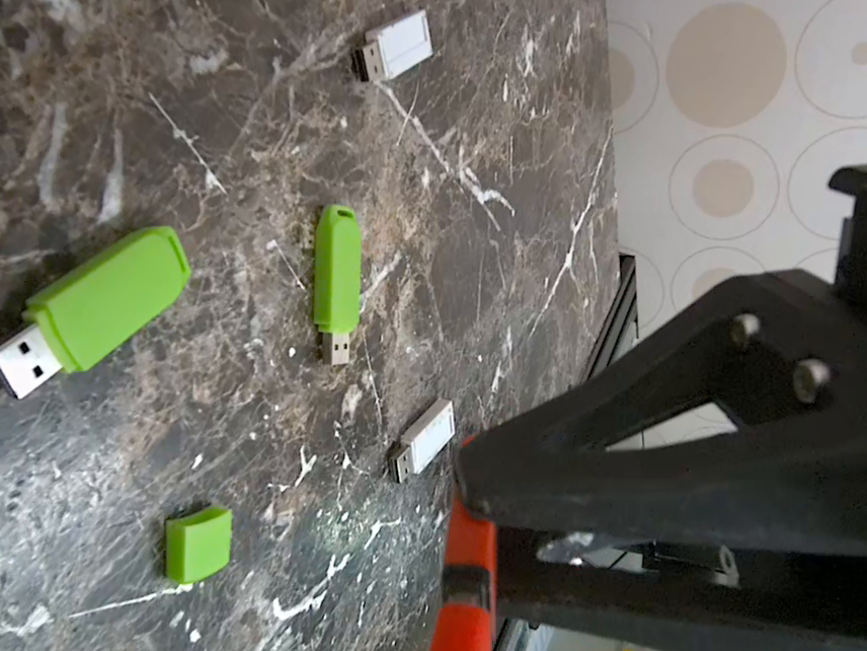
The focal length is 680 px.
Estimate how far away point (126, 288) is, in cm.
17.0
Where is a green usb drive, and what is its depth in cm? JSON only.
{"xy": [124, 288], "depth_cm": 17.0}
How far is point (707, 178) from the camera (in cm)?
69.5
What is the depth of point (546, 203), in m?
0.482
